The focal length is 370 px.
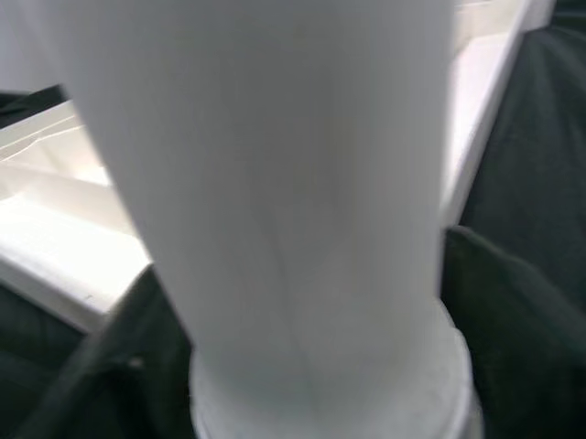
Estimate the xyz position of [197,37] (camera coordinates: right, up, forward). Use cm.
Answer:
(-1.1, 2.1, 4.3)

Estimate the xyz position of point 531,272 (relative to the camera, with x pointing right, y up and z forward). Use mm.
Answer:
(41, -10, 63)

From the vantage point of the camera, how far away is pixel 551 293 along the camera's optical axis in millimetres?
61

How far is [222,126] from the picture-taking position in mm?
47

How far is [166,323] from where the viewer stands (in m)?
0.061

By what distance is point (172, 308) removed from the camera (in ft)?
0.207

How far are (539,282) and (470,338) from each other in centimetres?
1.5

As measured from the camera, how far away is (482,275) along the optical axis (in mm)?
66

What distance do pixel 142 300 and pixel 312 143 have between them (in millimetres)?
39

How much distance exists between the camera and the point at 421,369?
0.197ft

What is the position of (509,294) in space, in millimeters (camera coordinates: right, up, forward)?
(36, -13, 62)

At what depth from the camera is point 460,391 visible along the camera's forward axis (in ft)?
0.202

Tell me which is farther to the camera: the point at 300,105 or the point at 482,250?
the point at 482,250

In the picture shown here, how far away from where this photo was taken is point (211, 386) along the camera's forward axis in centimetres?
6.2

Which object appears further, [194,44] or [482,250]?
[482,250]

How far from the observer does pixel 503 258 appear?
65 millimetres

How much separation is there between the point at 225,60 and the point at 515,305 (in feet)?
0.190

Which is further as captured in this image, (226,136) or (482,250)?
(482,250)
